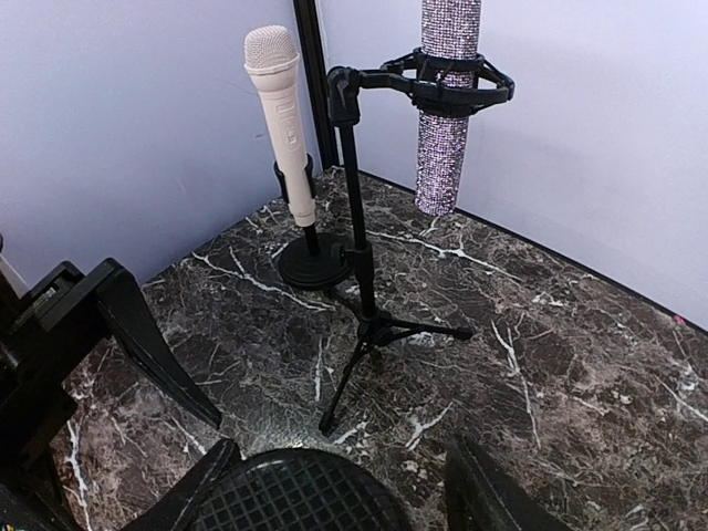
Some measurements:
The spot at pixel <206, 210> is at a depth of 0.67 m.
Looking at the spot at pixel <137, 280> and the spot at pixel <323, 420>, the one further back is the spot at pixel <137, 280>.
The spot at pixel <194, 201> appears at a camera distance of 0.64 m.
